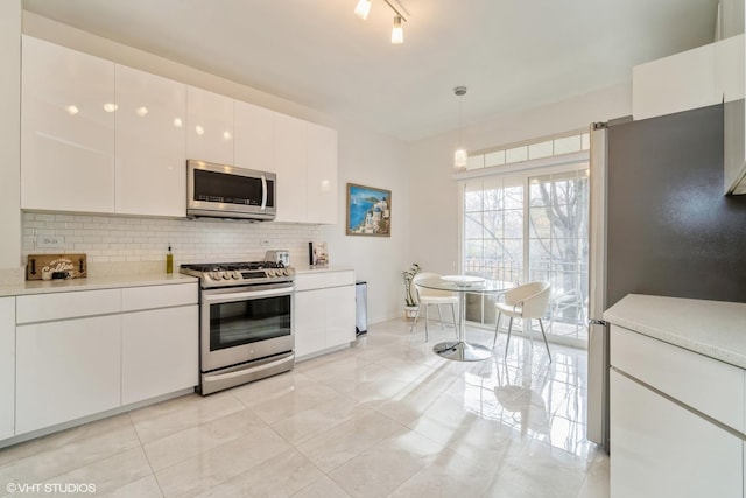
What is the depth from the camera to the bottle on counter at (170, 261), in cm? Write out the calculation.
Edge pixels: (169, 245), (169, 273)
True size across the line of sight ≈ 26.0 cm
Size in pixels = 273 - 245 = 28 px
Focal length ≈ 320 px
Distance from the camera = focal length * true size / size in pixels = 320 * 26.0 / 28 = 297.1 cm
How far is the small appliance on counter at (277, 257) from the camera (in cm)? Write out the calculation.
Edge pixels: (264, 258), (290, 257)
True size across the line of sight ≈ 28.4 cm
Size in pixels = sqrt((290 - 264)^2 + (258 - 257)^2) = 26 px
Distance from the camera = focal length * true size / size in pixels = 320 * 28.4 / 26 = 349.5 cm
